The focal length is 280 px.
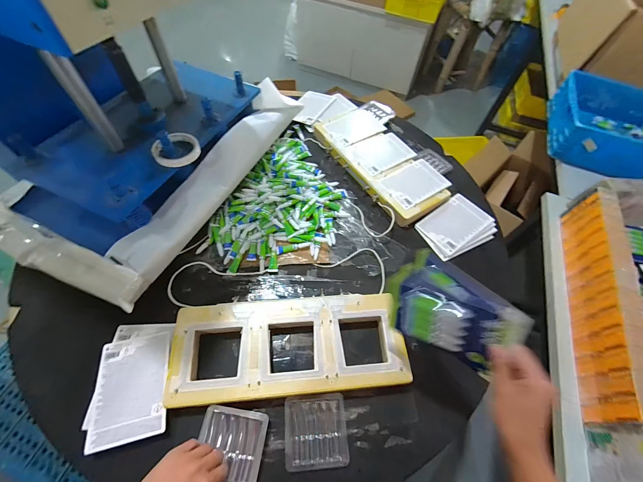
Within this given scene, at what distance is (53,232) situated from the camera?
540mm

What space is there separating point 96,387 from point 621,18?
169.4 cm

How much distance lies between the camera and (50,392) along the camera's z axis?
48.7 centimetres

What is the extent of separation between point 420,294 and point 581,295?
1.558ft

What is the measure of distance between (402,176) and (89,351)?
78.2 cm

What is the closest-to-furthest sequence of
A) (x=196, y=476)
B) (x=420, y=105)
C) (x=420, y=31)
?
1. (x=196, y=476)
2. (x=420, y=31)
3. (x=420, y=105)

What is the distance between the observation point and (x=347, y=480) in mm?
444

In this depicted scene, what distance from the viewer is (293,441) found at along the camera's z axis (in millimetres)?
459

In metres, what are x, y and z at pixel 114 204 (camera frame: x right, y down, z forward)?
(-0.382, -0.067, 0.513)

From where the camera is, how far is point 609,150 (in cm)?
84.4

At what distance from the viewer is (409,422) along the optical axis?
48.6cm

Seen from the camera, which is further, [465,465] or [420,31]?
[420,31]

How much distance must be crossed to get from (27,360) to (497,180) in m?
1.848

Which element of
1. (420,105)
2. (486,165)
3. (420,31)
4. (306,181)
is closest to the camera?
(306,181)

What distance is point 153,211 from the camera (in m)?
0.578

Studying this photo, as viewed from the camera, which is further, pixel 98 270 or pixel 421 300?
pixel 98 270

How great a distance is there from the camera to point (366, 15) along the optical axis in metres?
2.028

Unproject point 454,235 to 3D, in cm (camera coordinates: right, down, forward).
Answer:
(33.5, -1.5, 69.7)

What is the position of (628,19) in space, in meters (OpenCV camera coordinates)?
(0.954, -0.689, 0.857)

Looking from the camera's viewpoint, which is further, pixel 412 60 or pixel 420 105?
pixel 420 105

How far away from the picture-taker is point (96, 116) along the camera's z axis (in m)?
0.526

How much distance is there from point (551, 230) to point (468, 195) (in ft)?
0.745

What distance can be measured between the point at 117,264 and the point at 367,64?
95.67 inches
